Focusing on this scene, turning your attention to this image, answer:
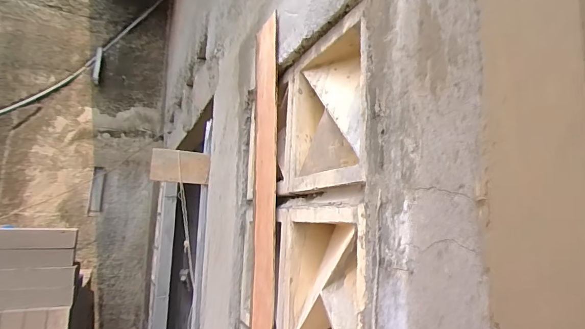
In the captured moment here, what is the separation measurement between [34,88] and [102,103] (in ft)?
1.292

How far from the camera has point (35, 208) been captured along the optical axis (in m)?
2.375

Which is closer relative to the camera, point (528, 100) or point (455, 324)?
point (528, 100)

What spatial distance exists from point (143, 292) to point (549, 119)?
2822 millimetres

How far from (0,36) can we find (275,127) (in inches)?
94.20

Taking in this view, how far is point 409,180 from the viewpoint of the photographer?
0.299 metres

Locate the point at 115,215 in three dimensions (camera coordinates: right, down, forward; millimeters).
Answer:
(-1215, 349, 2561)

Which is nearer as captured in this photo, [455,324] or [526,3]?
[526,3]

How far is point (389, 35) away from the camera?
0.336m

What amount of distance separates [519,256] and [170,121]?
251.9 cm

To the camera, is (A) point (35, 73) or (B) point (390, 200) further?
(A) point (35, 73)

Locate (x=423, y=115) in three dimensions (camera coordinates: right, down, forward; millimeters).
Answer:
(102, -38, 290)

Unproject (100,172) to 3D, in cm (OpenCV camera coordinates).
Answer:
(-130.3, 5.7, 253.4)

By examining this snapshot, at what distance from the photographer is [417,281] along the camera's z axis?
27.9 cm

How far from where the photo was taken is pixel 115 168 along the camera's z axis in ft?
8.483

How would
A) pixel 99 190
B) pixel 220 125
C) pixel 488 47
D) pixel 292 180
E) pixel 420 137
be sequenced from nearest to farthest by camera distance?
1. pixel 488 47
2. pixel 420 137
3. pixel 292 180
4. pixel 220 125
5. pixel 99 190

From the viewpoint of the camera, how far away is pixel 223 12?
40.09 inches

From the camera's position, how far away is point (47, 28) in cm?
231.8

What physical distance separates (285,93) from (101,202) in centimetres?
244.7

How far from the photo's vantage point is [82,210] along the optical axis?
2.574m

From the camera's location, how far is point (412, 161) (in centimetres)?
29.8

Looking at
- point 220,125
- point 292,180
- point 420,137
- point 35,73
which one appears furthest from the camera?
point 35,73

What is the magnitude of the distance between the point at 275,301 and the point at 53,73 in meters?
2.582
